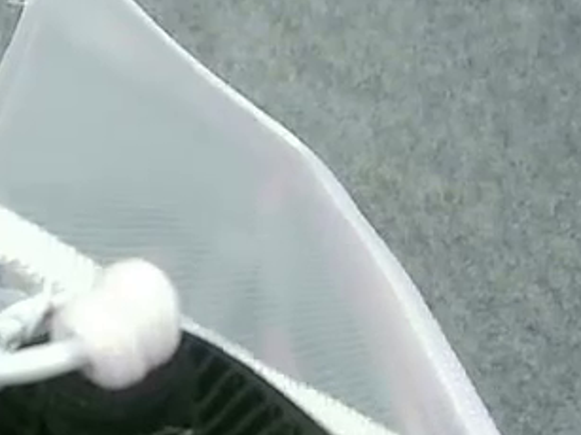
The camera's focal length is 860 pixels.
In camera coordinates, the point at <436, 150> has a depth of 37.0 centimeters.
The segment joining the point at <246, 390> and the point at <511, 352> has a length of 26.7 centimeters.
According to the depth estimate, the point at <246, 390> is 11.2 centimeters from the camera.
